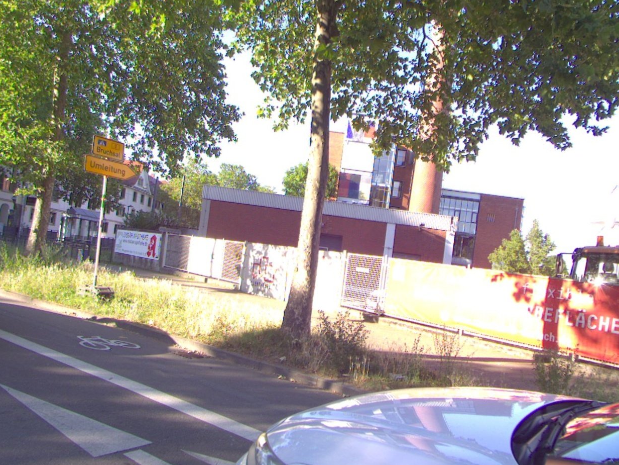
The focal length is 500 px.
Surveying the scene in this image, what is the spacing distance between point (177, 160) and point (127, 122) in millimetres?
2631

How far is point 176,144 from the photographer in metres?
19.6

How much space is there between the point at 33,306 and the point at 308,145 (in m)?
6.62

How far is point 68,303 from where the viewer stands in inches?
397

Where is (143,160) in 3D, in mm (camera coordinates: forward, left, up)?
(20055, 6575, 2754)

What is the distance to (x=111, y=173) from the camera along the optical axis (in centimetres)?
1104

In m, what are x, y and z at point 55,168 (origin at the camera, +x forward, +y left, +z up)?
(15.27, 7.64, 1.85)

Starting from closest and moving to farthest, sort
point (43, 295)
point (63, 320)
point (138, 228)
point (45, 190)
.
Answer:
1. point (63, 320)
2. point (43, 295)
3. point (45, 190)
4. point (138, 228)

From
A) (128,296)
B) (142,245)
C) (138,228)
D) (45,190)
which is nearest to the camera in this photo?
(128,296)

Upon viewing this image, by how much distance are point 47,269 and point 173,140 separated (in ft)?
23.3

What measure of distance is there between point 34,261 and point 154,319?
5.97 metres

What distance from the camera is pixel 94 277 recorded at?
534 inches

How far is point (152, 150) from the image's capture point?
21.2 m

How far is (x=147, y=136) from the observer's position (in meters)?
21.2

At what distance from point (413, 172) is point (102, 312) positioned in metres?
49.6

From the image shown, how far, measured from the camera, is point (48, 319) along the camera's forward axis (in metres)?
8.50

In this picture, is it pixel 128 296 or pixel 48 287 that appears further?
pixel 128 296

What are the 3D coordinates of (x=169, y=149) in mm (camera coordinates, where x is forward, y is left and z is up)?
(19158, 5317, 3016)

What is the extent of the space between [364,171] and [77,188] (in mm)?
31758

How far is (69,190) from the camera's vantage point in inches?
2203

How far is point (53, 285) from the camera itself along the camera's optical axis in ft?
36.4

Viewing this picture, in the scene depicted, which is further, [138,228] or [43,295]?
[138,228]

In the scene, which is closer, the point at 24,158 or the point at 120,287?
the point at 120,287
